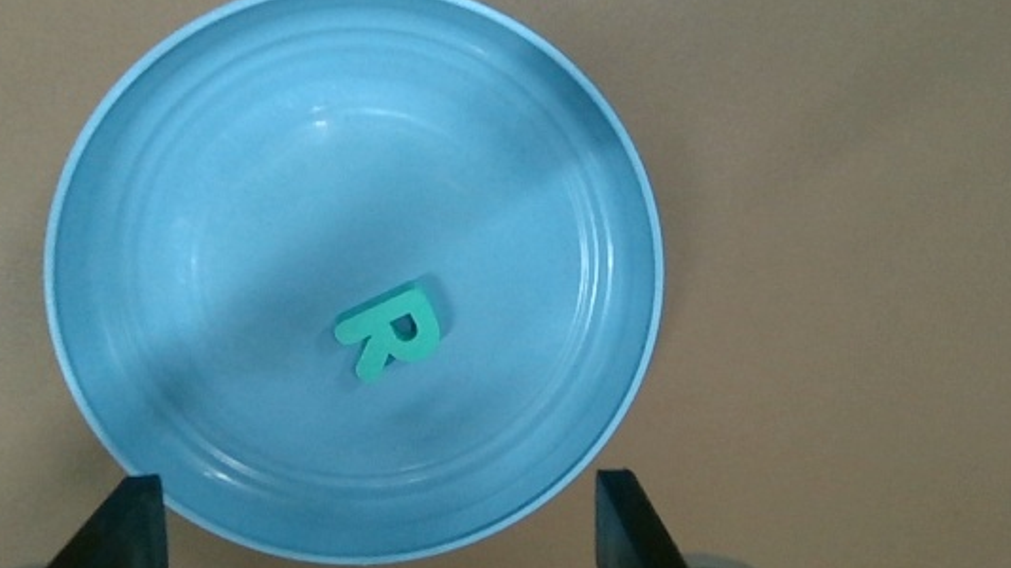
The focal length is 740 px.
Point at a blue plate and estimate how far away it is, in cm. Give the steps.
Position in the image: (353, 279)
Endpoints: (46, 271), (661, 271)
Size in pixels = 661 - 46 = 615 px
Real size ~ 19.5 cm
Distance = focal length * real size / size in pixels = 740 * 19.5 / 615 = 23.5 cm
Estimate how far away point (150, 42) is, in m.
0.238
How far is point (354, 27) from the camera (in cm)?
23.0
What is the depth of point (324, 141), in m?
0.244
